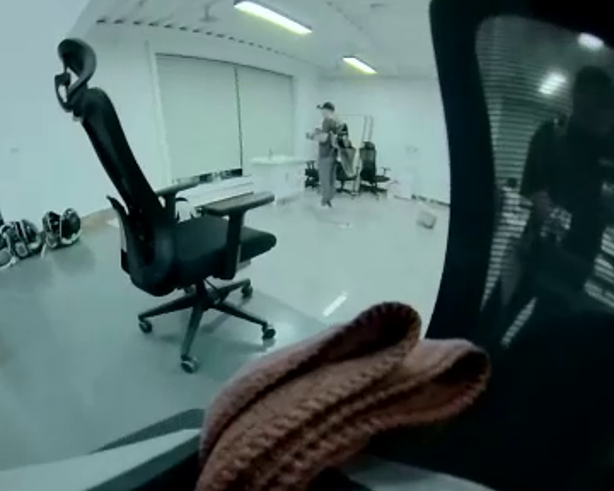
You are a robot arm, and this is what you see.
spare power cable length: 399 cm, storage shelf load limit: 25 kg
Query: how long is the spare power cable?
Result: 399 cm
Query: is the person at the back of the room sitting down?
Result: No, the person is standing.
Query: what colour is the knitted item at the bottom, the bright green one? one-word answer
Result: Brown
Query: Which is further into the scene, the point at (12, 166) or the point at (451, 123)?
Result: the point at (12, 166)
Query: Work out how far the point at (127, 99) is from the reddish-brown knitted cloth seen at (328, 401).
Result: 4.07 m
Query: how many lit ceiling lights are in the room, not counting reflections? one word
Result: Two
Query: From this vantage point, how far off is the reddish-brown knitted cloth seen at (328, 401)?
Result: 0.06 m
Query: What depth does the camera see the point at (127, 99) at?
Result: 2.76 m
